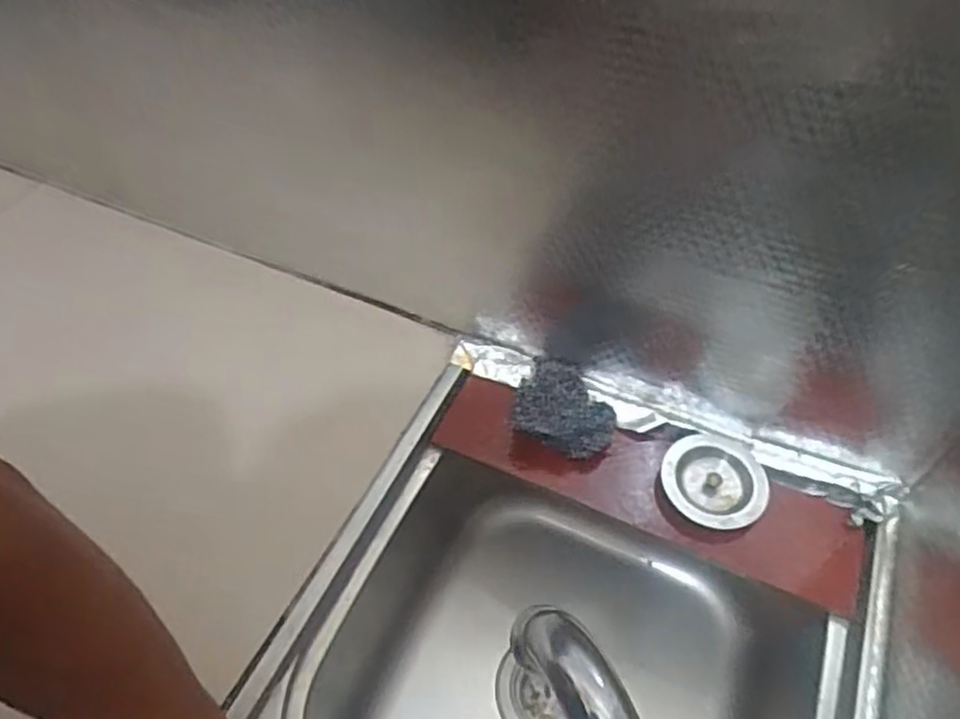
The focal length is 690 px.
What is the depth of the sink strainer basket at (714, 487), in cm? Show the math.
Endpoints: (660, 482), (768, 482)
True size ≈ 9.1 cm
Size in the image = 768 − 660 = 108 px
Distance = focal length × true size ÷ size in the image = 690 × 9.1 ÷ 108 = 58.1 cm
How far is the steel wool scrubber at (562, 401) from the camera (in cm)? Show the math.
Endpoints: (518, 385), (613, 433)
True size ≈ 9.4 cm
Size in the image = √((613 − 518)² + (433 − 385)²) = 106 px
Distance = focal length × true size ÷ size in the image = 690 × 9.4 ÷ 106 = 61.2 cm
